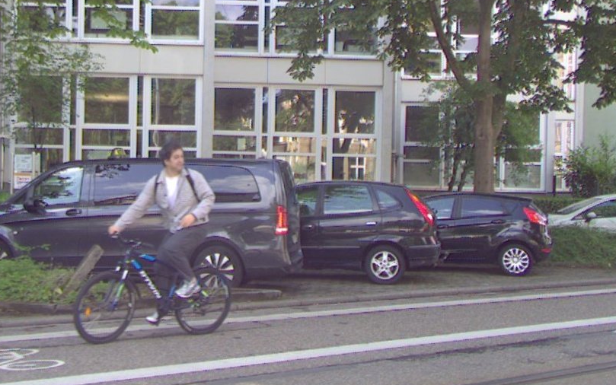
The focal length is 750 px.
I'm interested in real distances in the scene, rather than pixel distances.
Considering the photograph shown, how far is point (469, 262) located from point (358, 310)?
6605 millimetres

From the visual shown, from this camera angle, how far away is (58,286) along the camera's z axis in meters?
8.43

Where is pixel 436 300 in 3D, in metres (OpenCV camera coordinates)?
(1.61, 1.36, 10.38)

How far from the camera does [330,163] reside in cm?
2646

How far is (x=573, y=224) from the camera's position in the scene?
680 inches

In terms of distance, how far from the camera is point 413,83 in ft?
89.9

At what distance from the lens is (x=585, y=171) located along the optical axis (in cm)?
2773

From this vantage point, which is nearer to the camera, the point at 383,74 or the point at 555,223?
the point at 555,223

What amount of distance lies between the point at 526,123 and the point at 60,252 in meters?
17.9

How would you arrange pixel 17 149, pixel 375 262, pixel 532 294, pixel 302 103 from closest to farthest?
pixel 532 294
pixel 375 262
pixel 17 149
pixel 302 103

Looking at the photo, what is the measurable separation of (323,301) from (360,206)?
9.11 ft

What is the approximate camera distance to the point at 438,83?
27562 mm

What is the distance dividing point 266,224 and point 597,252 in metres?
8.94

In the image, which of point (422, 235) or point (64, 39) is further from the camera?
point (64, 39)

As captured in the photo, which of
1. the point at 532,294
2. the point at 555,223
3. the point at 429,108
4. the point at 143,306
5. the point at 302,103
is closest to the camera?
the point at 143,306

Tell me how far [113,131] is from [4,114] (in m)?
2.98

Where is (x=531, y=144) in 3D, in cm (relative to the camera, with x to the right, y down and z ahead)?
(673, -142, 2515)

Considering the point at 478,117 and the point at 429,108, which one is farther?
the point at 429,108

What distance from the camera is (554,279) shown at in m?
13.3

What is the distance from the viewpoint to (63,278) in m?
8.46

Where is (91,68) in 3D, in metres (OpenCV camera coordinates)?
(-5.82, -3.26, 19.56)

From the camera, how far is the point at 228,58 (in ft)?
72.3

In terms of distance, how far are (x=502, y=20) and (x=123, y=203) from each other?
11686 mm
